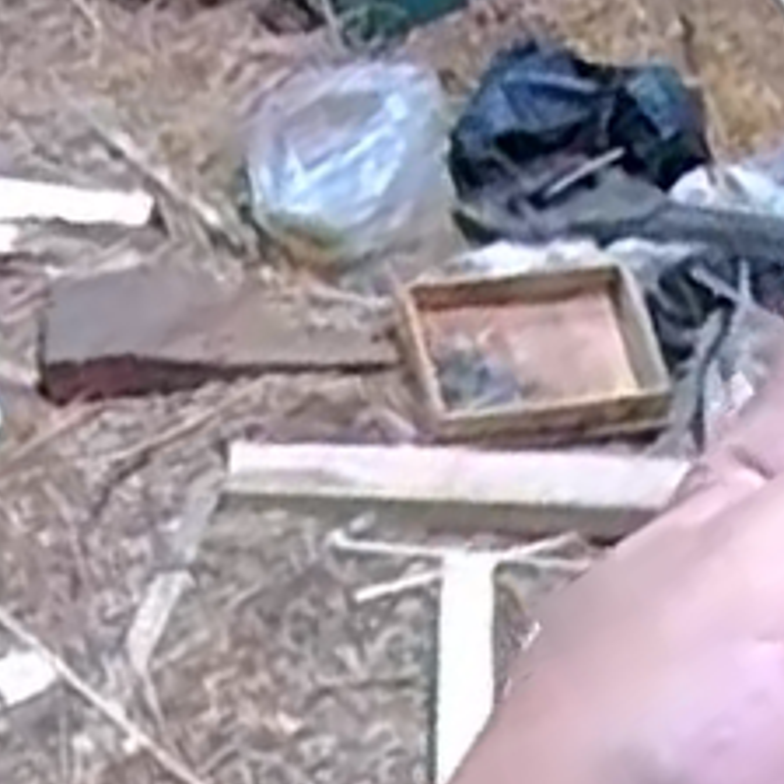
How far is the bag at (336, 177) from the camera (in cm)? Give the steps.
Endpoints: (347, 60), (347, 268)
True size ≈ 15.2 cm
Size in pixels = 268 - 60 = 208 px
Focal length ≈ 1960 px
Distance from the camera = focal length × true size / size in pixels = 1960 × 15.2 / 208 = 143.2 cm
